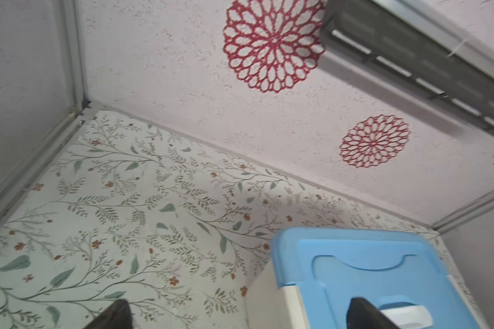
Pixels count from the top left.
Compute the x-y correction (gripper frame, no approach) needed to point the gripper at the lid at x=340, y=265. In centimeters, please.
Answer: Shift 13.6 cm right and 14.8 cm down.
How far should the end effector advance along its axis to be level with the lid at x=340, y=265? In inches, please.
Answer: Looks like 6.5 in.
